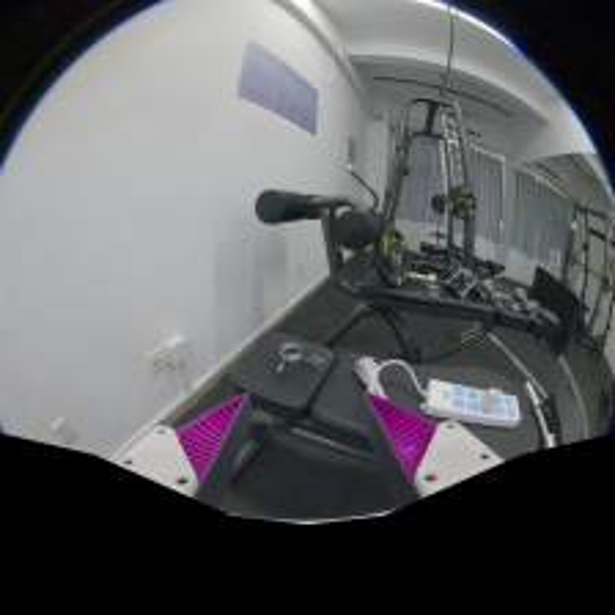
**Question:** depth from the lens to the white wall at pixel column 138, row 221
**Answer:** 60 cm

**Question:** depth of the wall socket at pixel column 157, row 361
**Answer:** 80 cm

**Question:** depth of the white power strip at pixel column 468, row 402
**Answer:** 46 cm

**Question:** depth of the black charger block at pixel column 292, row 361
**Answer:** 65 cm

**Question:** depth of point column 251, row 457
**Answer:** 81 cm

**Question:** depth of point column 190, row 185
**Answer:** 76 cm

